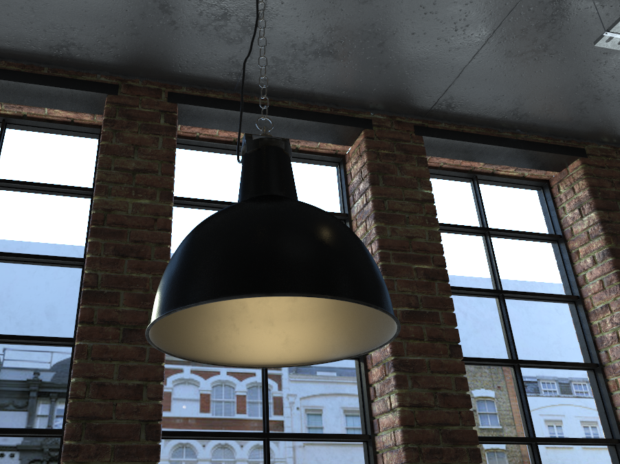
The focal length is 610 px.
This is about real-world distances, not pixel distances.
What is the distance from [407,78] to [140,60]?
1212mm

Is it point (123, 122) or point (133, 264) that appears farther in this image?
point (123, 122)

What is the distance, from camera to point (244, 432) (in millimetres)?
2400

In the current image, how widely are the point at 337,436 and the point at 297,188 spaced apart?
1.17 m

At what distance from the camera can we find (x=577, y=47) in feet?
8.91

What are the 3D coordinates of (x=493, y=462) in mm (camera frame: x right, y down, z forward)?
(782, 984, 2735)

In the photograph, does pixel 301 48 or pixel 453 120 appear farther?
pixel 453 120

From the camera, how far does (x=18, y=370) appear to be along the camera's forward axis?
2243mm

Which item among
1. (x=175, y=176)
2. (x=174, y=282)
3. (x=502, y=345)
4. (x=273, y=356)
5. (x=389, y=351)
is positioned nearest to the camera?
(x=174, y=282)

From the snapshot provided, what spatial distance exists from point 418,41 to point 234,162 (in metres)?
1.02

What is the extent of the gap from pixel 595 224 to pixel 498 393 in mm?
1014

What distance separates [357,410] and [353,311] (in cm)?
129

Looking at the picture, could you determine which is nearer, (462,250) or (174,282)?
(174,282)

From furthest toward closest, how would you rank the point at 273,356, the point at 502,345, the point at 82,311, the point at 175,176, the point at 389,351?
the point at 502,345 → the point at 175,176 → the point at 389,351 → the point at 82,311 → the point at 273,356

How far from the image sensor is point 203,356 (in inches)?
57.1

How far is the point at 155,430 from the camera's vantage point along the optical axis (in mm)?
2052

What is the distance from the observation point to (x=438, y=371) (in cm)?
250

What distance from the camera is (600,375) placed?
3.08 metres

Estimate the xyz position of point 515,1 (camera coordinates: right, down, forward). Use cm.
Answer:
(80, -91, 244)

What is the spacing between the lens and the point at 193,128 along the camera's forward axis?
2834mm

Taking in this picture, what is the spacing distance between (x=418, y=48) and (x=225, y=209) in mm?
1704

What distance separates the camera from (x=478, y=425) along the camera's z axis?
278 centimetres

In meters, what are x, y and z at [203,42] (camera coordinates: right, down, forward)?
(-0.45, -0.80, 2.48)
